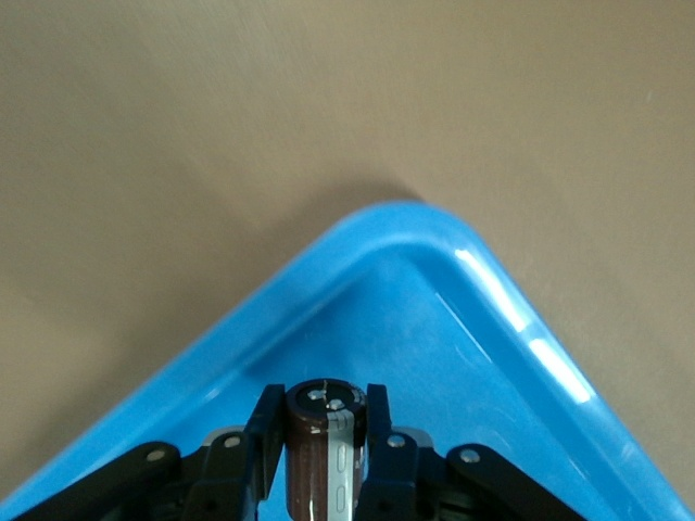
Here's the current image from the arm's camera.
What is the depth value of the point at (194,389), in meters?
0.155 m

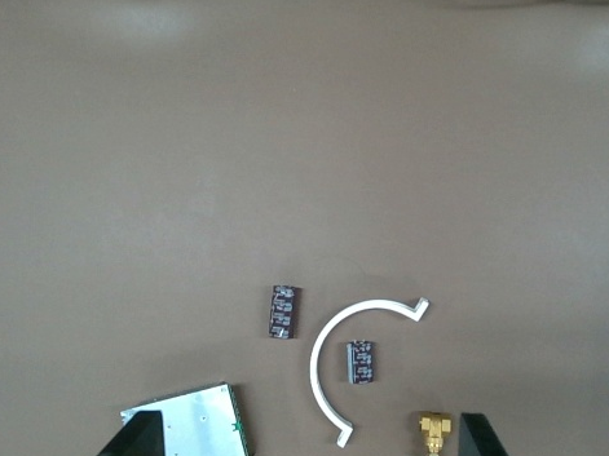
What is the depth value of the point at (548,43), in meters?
0.612 m

